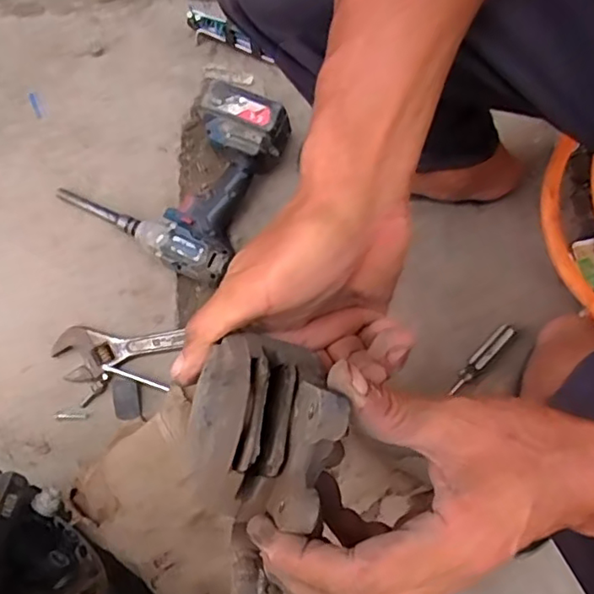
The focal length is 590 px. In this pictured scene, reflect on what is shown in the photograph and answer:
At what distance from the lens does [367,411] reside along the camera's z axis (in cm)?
24.2

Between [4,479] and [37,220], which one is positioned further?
[37,220]

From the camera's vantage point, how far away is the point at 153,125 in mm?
823

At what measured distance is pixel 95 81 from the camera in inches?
32.85

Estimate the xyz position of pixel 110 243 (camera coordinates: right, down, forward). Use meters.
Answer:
(-0.252, -0.072, 0.791)

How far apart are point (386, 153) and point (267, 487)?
0.554ft

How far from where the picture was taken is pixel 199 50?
837 mm

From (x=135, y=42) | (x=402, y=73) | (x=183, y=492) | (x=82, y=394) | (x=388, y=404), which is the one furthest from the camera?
(x=135, y=42)

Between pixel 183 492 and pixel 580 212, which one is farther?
pixel 580 212

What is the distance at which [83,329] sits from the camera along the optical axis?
75.3 cm

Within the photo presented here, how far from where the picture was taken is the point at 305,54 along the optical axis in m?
0.396

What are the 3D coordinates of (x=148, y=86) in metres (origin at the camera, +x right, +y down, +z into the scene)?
(-0.212, -0.300, 0.836)

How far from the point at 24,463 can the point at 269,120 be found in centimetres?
52.9

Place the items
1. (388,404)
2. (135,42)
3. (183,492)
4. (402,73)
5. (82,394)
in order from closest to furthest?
(388,404) < (402,73) < (183,492) < (82,394) < (135,42)

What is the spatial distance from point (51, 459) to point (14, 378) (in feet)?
0.376

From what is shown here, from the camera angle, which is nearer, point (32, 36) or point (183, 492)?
point (183, 492)

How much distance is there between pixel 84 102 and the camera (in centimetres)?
82.9

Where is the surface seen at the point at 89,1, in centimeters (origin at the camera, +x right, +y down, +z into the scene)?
(-30.0, -42.9, 85.0)

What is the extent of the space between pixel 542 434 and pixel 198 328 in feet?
0.545

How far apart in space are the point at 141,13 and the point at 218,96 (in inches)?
8.81

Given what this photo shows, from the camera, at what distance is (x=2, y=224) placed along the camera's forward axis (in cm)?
80.3

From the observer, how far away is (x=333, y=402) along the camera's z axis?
0.234 meters

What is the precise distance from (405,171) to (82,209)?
599mm
